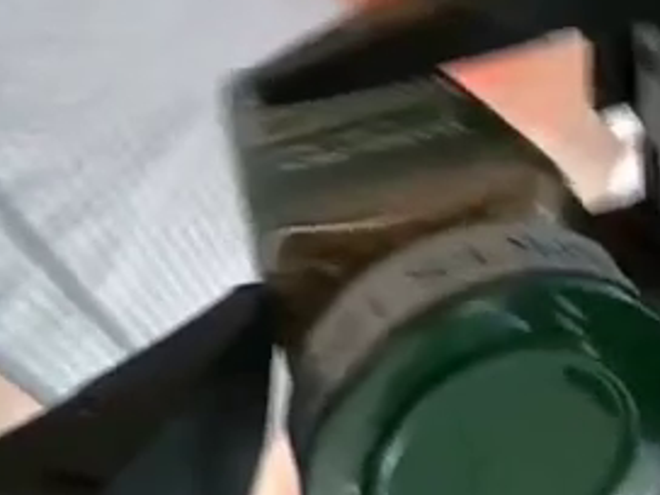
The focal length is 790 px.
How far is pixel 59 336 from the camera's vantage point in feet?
1.149

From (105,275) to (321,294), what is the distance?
275mm

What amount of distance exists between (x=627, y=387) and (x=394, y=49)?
2.92 inches

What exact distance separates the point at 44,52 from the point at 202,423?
253 mm

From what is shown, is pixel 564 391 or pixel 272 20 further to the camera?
pixel 272 20

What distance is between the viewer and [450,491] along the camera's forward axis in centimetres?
8.8

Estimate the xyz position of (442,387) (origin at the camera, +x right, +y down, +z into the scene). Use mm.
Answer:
(12, 14, 81)

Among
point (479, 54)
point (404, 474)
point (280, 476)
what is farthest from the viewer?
point (280, 476)

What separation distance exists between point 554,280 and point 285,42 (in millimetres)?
303

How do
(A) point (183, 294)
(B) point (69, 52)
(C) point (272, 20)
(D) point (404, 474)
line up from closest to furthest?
(D) point (404, 474) < (B) point (69, 52) < (C) point (272, 20) < (A) point (183, 294)

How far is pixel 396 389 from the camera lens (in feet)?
0.268

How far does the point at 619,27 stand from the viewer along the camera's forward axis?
0.437 ft

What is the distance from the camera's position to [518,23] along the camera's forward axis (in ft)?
0.440

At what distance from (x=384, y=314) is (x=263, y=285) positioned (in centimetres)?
2.7

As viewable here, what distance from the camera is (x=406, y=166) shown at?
11.7 centimetres

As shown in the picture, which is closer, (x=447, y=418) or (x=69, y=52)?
(x=447, y=418)

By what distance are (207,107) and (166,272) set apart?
78 mm

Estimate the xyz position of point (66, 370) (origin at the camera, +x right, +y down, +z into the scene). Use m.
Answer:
(-0.111, 0.052, 0.359)

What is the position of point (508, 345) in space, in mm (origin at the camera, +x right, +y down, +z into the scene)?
(18, 10, 81)

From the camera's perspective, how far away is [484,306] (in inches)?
3.13

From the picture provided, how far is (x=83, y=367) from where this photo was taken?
0.363 m

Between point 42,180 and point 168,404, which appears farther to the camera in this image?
point 42,180

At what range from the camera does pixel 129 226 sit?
350mm
